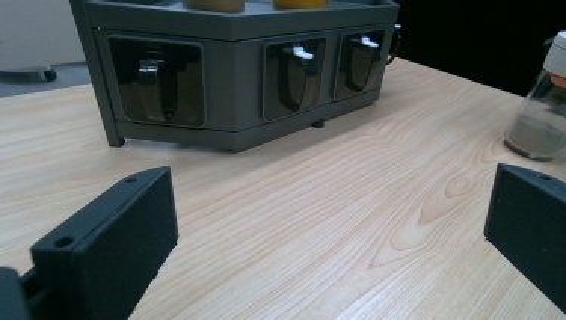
Estimate the distance from the camera to the spot at (186, 222).
A) 30.0 cm
B) 20.4 cm
-> A
Need depth of the spot at (195, 258) from the camera.
A) 26.5 cm
B) 8.5 cm
C) 15.0 cm
-> A
Could you tell me how far apart the spot at (109, 156) and the spot at (379, 183) really are?
A) 65.4 cm
B) 31.0 cm
-> B
Please report the distance between the lens and the spot at (379, 183).
A) 65.9 cm
B) 36.5 cm
C) 20.2 cm
D) 118.9 cm
-> B
